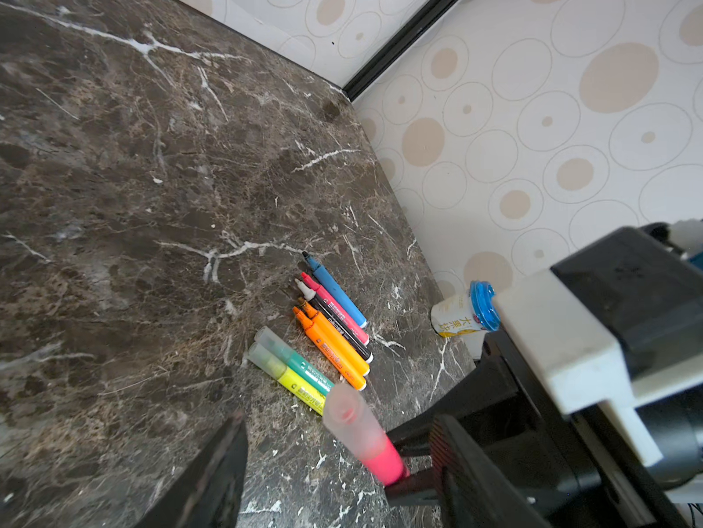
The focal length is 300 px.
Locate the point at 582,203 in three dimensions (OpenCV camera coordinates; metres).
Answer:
(0.458, -0.112, 0.606)

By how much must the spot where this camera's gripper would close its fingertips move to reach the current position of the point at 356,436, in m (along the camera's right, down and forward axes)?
(0.006, 0.011, 0.017)

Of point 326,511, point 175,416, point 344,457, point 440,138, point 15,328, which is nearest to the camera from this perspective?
point 15,328

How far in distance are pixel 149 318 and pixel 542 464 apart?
0.243 meters

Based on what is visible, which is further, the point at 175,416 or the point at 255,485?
the point at 255,485

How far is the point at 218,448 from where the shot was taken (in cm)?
7.6

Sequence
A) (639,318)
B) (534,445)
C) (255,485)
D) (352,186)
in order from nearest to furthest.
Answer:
(639,318) → (534,445) → (255,485) → (352,186)

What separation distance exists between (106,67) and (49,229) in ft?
0.530

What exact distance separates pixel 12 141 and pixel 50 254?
0.250ft

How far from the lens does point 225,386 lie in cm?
23.1

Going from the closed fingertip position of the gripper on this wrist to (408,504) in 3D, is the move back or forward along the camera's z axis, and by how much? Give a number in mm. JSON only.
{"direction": "forward", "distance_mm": 49}

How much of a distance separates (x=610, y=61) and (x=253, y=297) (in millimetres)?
720

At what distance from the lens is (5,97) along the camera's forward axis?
0.188 m

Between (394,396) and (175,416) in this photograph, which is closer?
(175,416)

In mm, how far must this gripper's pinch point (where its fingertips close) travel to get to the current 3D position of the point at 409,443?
80

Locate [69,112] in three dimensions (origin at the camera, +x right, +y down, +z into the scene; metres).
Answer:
(-0.215, -0.108, 0.215)

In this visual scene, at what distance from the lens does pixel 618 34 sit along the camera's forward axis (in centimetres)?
53.7

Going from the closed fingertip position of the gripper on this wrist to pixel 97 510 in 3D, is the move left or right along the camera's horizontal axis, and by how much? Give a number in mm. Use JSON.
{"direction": "left", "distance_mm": 133}

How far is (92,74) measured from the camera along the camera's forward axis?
0.791 feet

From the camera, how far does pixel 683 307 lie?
0.076 m

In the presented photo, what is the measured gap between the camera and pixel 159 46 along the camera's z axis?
0.311 m

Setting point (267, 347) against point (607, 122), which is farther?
point (607, 122)

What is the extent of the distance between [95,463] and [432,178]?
0.732 metres

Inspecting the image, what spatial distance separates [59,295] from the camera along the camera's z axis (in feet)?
0.567

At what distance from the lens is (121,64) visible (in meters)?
0.267

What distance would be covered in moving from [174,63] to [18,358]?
12.03 inches

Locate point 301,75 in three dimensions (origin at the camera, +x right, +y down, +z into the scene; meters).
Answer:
(-0.096, -0.333, 0.556)
